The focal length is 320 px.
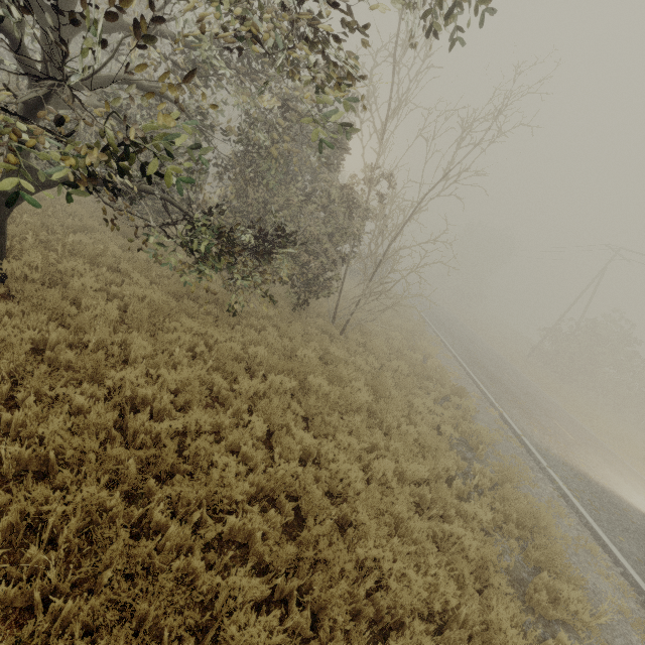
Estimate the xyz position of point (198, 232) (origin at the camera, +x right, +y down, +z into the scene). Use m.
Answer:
(-2.24, -1.62, 5.81)

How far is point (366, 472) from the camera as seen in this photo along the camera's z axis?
6172 millimetres

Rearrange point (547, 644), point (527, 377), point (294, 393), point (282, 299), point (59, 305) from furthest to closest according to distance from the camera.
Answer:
1. point (527, 377)
2. point (282, 299)
3. point (294, 393)
4. point (59, 305)
5. point (547, 644)

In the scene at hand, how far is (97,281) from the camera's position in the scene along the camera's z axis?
24.4ft

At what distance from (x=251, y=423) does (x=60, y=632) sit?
3168mm

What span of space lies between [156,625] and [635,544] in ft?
35.3

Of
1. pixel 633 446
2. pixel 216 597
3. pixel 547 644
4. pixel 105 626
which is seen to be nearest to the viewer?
pixel 105 626

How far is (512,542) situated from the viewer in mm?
6039

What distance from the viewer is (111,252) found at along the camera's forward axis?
8.88 m

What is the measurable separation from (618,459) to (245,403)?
17409mm

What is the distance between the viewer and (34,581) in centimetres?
292

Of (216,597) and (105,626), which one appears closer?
(105,626)

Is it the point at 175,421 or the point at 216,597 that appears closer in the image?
the point at 216,597

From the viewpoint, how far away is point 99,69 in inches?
165

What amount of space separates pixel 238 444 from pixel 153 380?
178cm

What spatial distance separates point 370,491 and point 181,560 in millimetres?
3054

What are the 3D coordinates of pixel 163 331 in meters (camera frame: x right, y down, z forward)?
(-3.47, 0.19, 7.05)

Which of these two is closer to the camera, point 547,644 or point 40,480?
point 40,480

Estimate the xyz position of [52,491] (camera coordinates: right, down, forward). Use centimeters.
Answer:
(-293, 183, 350)

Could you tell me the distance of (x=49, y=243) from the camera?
27.7 feet

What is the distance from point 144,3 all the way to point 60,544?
1804cm

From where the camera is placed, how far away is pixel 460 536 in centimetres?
522
